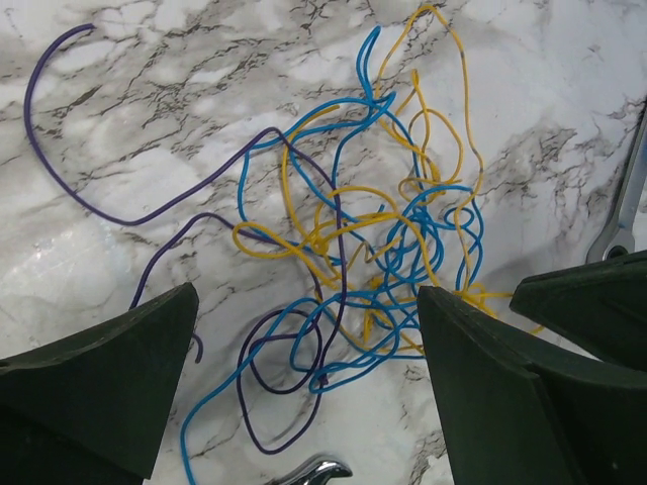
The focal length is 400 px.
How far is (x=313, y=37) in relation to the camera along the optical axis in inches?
7.67

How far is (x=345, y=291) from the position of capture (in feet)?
0.63

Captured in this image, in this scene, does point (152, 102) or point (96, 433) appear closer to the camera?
point (96, 433)

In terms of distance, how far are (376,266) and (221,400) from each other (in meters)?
0.10

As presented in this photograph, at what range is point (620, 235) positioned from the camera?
27.3 centimetres

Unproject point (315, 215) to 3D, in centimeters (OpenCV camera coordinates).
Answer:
(-0.5, -1.5, 19.3)

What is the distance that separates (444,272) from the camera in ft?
0.73

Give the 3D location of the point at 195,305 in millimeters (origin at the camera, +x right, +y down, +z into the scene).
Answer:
(-48, 22, 146)

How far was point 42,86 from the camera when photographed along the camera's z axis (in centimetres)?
14.9

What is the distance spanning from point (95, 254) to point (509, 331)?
0.489 ft

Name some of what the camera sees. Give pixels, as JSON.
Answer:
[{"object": "tangled cables", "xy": [374, 253]}]

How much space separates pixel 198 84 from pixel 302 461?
180 millimetres

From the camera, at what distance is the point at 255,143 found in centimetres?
18.2

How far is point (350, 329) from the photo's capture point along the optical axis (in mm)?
199

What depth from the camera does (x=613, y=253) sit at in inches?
10.79

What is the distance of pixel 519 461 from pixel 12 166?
18.3 centimetres

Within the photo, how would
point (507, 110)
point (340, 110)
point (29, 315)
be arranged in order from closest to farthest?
1. point (29, 315)
2. point (340, 110)
3. point (507, 110)
